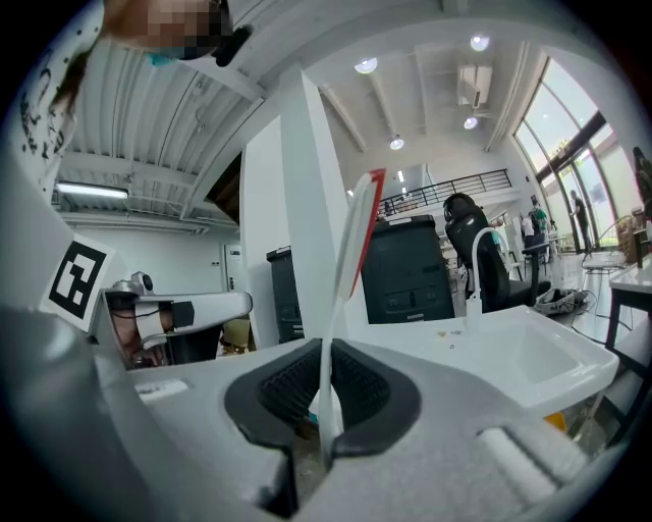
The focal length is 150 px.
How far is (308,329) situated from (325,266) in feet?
0.908

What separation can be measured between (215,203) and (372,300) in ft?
9.577

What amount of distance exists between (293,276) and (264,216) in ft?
2.387

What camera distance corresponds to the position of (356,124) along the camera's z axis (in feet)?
14.201

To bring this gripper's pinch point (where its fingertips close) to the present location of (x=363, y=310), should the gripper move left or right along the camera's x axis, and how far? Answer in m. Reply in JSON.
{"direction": "right", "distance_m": 0.173}

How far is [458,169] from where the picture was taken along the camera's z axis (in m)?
4.188

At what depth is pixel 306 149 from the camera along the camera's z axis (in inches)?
23.97

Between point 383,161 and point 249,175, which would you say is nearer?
point 249,175

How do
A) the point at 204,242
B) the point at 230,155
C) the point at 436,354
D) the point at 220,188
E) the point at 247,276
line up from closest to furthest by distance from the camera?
the point at 436,354, the point at 247,276, the point at 230,155, the point at 220,188, the point at 204,242

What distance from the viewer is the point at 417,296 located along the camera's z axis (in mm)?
799

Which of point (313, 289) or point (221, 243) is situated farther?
point (221, 243)

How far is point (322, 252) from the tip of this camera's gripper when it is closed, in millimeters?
464

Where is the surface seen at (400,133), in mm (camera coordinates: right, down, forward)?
(2835, -4934, 4560)

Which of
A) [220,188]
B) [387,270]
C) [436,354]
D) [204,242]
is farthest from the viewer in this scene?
[204,242]

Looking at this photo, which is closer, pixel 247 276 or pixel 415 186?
pixel 247 276

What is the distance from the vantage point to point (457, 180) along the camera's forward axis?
14.028 ft

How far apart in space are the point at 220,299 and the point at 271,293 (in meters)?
1.258

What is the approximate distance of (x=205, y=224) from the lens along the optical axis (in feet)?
9.203

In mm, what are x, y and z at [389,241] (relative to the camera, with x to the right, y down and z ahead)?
(367, -116, 862)

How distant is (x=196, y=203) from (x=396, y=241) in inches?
121.24

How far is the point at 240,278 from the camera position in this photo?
362.3 centimetres

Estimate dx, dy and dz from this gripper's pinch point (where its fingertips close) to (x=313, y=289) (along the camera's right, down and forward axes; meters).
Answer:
(-0.047, 0.055, 0.475)

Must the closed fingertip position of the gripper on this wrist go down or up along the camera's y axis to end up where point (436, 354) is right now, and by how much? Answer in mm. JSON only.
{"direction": "down", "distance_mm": 263}

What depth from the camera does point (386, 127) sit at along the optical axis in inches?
174.16

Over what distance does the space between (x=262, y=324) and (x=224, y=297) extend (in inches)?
49.53

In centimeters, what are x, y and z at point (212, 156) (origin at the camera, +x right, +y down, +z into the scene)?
(-137.9, -125.3, 136.9)

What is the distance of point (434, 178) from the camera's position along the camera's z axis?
4.771 meters
